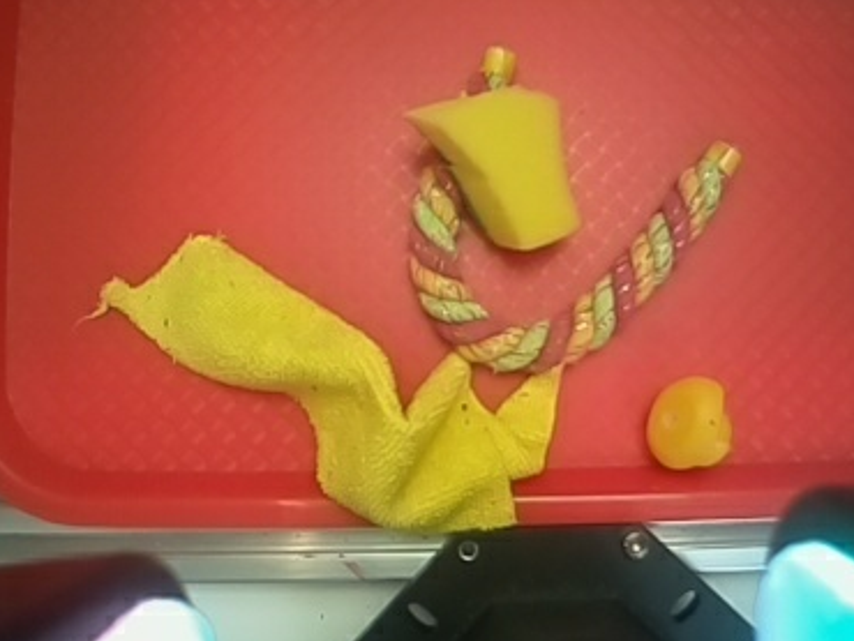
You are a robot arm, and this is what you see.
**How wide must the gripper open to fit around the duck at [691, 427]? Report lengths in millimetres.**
Roughly 30 mm

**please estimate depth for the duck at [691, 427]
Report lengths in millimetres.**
Roughly 273 mm

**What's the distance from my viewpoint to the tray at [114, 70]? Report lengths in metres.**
Roughly 0.288 m

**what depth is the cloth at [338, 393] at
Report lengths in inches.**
Roughly 10.2 in

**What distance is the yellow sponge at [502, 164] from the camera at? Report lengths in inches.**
Roughly 9.9 in

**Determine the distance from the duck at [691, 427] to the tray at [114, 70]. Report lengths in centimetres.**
Roughly 25.7 cm

